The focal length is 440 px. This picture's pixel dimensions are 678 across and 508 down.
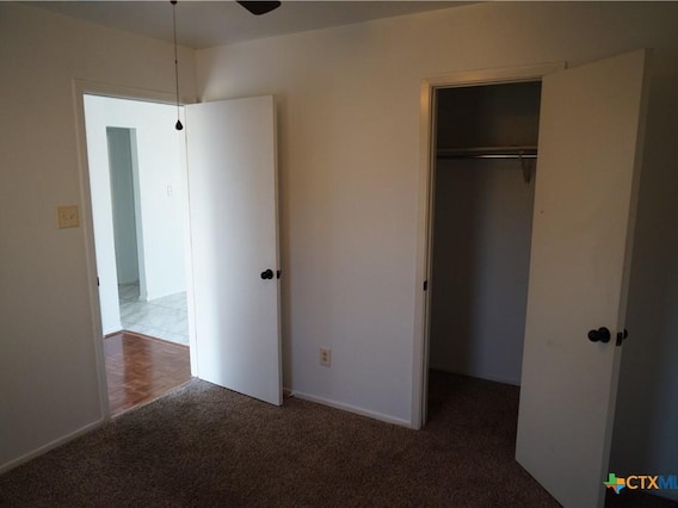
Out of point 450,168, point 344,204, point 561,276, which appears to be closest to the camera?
point 561,276

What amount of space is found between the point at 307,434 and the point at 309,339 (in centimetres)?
63

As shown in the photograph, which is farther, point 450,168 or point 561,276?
point 450,168

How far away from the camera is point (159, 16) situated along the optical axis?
2.40 m

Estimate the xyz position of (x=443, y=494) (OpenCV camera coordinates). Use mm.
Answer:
(507, 1171, 2180)

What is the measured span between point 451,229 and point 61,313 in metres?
2.68

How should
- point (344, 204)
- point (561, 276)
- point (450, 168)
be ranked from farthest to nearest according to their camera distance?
point (450, 168) → point (344, 204) → point (561, 276)

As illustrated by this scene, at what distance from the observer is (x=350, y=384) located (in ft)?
9.66

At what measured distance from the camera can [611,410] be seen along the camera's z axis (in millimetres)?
1884

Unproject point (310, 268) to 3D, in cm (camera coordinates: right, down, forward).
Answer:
(-19, 10, 296)

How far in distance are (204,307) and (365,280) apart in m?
1.29

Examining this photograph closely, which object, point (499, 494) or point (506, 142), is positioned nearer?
point (499, 494)

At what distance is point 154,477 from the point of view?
228 cm

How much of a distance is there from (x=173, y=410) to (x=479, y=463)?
6.35 feet

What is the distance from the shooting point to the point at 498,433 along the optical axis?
2.70m

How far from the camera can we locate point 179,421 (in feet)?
9.22

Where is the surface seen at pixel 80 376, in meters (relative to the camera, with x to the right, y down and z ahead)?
(-1.55, 0.74, 2.62)

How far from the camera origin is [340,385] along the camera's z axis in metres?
2.98

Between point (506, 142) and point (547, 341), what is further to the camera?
point (506, 142)

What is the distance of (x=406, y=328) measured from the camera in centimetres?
270

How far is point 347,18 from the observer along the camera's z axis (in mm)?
2477

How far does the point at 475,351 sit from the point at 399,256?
1.34m

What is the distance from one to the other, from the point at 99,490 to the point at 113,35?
2530 millimetres
